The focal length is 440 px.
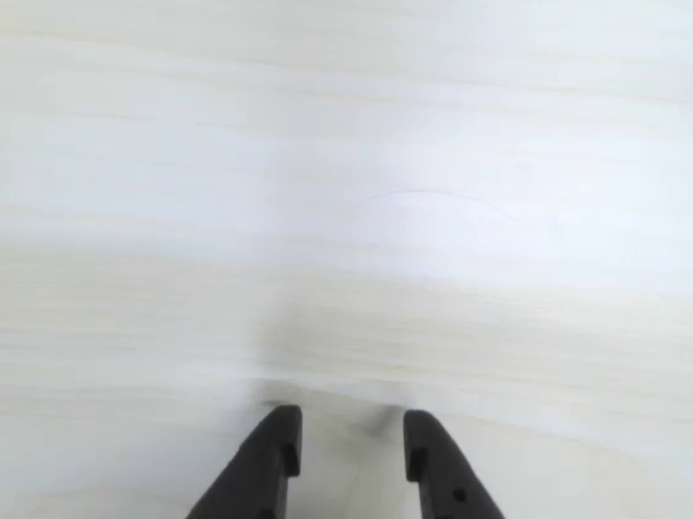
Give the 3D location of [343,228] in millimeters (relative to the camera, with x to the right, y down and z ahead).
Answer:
(-1, -9, 134)

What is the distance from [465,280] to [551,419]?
0.051 metres

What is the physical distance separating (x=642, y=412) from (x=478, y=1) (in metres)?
0.136

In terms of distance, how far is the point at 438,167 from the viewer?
0.137 meters

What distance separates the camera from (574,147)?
141mm

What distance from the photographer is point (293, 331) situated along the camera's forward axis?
0.431 feet

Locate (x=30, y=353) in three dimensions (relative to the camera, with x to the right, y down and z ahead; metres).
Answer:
(-0.095, 0.028, 0.125)

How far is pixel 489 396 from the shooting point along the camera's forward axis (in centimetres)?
13.5

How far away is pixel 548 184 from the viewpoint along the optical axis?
0.139 meters

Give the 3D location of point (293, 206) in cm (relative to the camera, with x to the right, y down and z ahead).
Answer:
(-1.6, -1.6, 13.3)

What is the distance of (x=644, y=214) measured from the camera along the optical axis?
5.54 inches

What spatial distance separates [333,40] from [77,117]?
8.0 cm

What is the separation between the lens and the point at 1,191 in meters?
0.127

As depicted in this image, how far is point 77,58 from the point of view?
0.430ft

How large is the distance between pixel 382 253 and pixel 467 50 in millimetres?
66

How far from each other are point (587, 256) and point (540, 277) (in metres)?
0.016

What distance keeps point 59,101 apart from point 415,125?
10.7cm

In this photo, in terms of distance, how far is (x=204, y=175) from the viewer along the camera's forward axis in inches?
5.19
